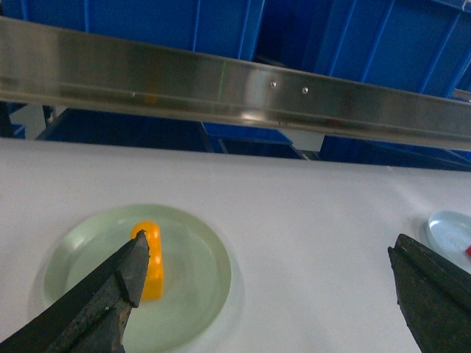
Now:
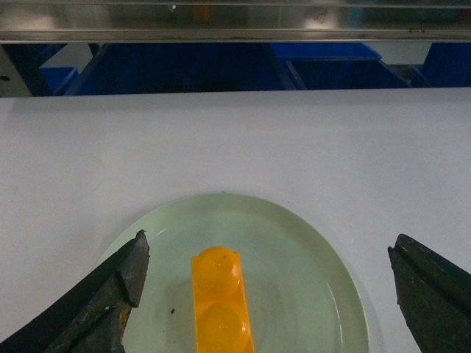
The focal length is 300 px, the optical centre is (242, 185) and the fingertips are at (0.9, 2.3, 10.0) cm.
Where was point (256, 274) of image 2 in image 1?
[169, 252]
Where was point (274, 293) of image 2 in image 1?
[180, 262]
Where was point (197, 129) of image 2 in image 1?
[139, 170]
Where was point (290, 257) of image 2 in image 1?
[193, 243]
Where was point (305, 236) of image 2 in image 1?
[204, 232]
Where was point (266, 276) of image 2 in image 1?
[175, 253]
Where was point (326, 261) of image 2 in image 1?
[215, 245]
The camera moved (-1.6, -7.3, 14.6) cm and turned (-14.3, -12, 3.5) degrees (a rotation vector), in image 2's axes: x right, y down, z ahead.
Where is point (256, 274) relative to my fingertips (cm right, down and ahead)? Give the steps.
Match in image 1: (169, 252)
Lens distortion: small
With the camera's turn undone = (169, 252) rotated by (14.3, 12, -3.5) degrees = (236, 177)
Parallax in y = 177 - 274 = -97 px
Pixels from centre = 177 - 185 = -8 px
Depth = (focal length · move down - pixels from centre · move ahead) / parallax = (300 · (-7.3) - (-8) · 14.6) / (-97) = (-2190 - (-116.8)) / (-97) = -2073.2 / (-97) = 21.4 cm
Right of the camera = (x - centre x) · depth / focal length = (256 - 242) · 21.4 / 300 = 1.0 cm
Down from the camera = (y - centre y) · depth / focal length = (274 - 185) · 21.4 / 300 = 6.3 cm
From the fingertips = (right, down, depth) - fingertips = (1.0, 6.3, 21.4) - (0.9, 2.3, 10.0) = (0.1, 4.0, 11.4) cm
Would closing now pinch that exact spot? no
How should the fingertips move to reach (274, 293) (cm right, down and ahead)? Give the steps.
Match in image 1: (180, 262)
Lens distortion: small
With the camera's turn undone = (180, 262) rotated by (14.3, 12, -3.5) degrees = (247, 186)
Parallax in y = 186 - 293 = -107 px
Pixels from centre = 186 - 185 = 1 px
Depth = (focal length · move down - pixels from centre · move ahead) / parallax = (300 · (-7.3) - 1 · 14.6) / (-107) = (-2190 - 14.6) / (-107) = -2204.6 / (-107) = 20.6 cm
Right of the camera = (x - centre x) · depth / focal length = (274 - 242) · 20.6 / 300 = 2.2 cm
Down from the camera = (y - centre y) · depth / focal length = (293 - 185) · 20.6 / 300 = 7.4 cm
From the fingertips = (right, down, depth) - fingertips = (2.2, 7.4, 20.6) - (0.9, 2.3, 10.0) = (1.3, 5.1, 10.6) cm
Would closing now pinch that exact spot? no
